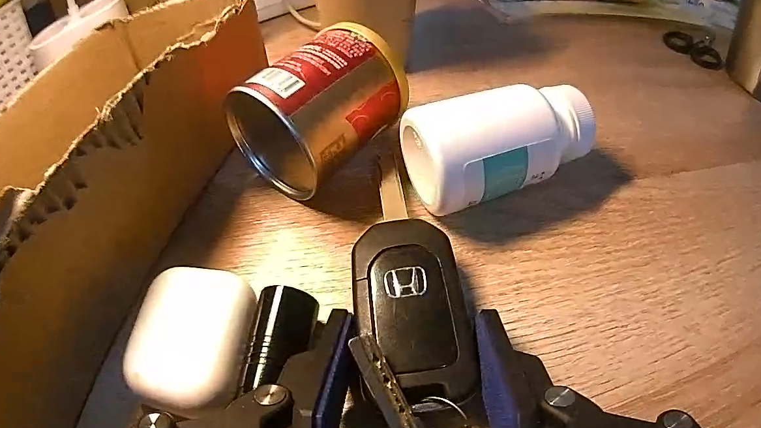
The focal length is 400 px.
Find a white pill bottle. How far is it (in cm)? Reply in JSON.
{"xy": [494, 147], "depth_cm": 13.6}
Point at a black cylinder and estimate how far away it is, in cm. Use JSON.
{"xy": [279, 336], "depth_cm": 10.9}
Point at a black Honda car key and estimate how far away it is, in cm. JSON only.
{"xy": [409, 310], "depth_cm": 11.6}
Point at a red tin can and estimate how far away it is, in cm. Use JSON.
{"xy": [315, 107], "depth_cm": 13.8}
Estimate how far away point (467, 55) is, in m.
0.250
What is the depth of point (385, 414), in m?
0.096
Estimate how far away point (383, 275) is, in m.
0.124
